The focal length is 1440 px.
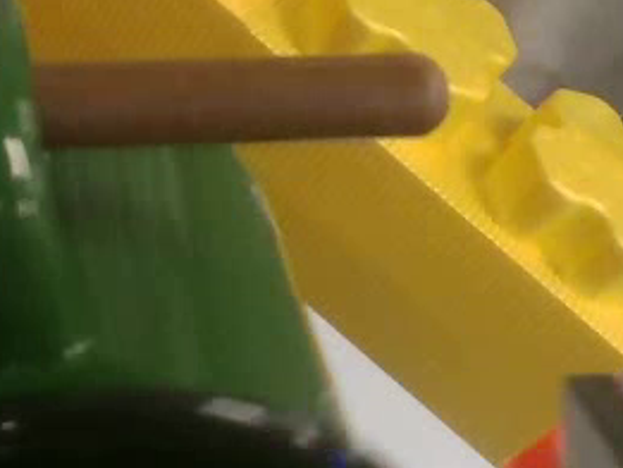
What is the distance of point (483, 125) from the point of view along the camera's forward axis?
90.0 cm

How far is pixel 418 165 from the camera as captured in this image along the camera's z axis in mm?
853

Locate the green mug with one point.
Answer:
(77, 290)

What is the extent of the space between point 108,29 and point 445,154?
8.49 inches

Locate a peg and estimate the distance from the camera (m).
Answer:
(218, 101), 0.151 m

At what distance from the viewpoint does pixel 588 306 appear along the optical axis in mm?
867

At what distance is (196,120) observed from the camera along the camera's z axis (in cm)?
15.1

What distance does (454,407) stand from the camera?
923mm

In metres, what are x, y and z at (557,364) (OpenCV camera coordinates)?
(0.146, 0.078, 0.881)

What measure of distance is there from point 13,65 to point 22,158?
0.01 m

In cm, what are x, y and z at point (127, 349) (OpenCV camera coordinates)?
(-1.9, 1.2, 14.9)

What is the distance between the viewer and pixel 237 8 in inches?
32.93

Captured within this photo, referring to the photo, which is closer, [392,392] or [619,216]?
[392,392]

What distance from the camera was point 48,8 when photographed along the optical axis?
34.15 inches

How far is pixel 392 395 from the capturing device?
0.58m

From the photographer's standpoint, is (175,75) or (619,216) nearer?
(175,75)

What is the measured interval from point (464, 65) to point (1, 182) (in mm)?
734

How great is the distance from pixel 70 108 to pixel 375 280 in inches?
29.42
